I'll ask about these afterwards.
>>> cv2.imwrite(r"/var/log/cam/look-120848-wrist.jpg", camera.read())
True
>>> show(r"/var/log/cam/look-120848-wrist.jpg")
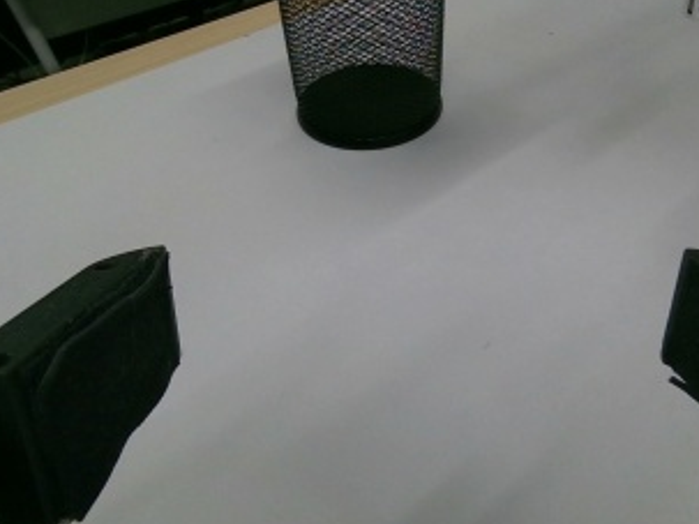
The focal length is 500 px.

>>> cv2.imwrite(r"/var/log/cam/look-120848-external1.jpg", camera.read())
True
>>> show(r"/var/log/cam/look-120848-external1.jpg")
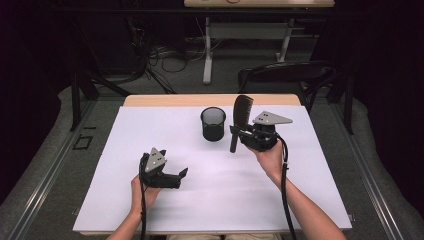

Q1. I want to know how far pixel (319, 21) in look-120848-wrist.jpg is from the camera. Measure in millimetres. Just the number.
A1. 224

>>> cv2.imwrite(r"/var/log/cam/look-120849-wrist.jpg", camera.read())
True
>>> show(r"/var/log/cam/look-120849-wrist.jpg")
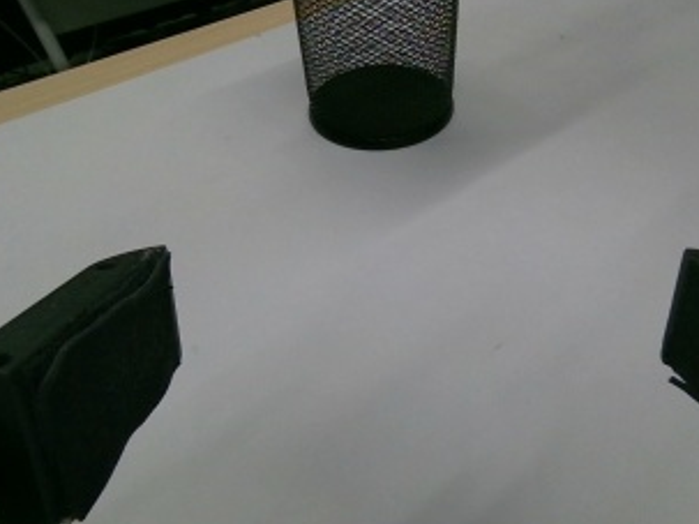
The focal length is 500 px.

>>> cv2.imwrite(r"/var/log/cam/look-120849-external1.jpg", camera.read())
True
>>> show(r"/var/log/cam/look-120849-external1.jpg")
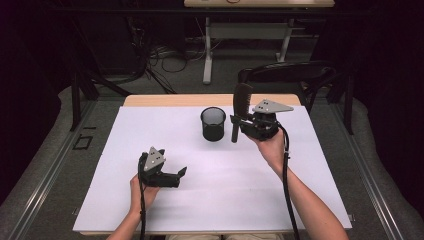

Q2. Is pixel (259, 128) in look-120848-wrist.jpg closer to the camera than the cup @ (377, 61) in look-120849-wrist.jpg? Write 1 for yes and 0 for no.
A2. 0

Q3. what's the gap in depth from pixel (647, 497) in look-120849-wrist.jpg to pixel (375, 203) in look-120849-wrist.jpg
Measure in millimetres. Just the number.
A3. 98

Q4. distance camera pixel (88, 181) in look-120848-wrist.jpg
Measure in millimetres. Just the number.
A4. 269

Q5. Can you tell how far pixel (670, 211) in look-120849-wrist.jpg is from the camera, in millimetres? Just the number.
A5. 217

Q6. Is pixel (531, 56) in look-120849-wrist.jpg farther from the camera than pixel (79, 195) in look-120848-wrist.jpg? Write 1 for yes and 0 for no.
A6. 1

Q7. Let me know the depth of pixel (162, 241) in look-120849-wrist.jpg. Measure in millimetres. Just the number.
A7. 233

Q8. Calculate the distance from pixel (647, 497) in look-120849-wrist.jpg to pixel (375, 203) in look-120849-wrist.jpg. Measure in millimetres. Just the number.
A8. 156

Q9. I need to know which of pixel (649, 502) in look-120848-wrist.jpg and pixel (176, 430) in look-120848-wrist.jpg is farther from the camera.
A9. pixel (176, 430) in look-120848-wrist.jpg

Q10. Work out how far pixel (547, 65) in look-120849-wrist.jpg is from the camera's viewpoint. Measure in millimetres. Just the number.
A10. 314

